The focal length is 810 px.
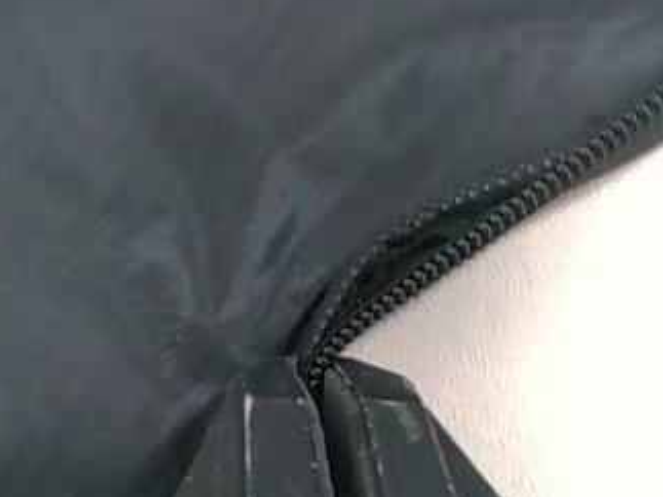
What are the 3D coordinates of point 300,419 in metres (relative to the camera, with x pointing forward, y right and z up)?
(0.076, -0.003, -0.016)

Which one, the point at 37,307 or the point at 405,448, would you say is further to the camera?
the point at 37,307

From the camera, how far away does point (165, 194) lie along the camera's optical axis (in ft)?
0.383

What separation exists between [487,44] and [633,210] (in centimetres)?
3.2

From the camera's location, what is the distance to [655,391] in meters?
0.108

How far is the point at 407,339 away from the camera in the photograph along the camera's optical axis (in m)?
0.114

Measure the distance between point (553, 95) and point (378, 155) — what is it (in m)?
0.025

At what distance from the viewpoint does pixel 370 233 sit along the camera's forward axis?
10.9cm

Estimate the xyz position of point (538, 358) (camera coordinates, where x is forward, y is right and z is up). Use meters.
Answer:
(0.112, 0.028, -0.015)

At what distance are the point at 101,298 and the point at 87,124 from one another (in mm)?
30

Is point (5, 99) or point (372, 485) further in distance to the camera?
point (5, 99)

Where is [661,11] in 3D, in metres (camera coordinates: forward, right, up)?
(0.120, 0.045, 0.033)

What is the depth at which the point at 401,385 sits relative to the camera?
0.290 feet

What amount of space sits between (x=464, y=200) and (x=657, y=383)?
35 millimetres

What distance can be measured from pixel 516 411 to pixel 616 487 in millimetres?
15

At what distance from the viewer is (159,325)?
109 mm

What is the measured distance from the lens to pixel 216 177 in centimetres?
11.6

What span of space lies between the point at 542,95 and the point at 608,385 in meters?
0.040

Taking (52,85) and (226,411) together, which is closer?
(226,411)

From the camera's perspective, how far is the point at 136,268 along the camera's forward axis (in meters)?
0.113

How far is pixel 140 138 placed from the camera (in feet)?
0.396
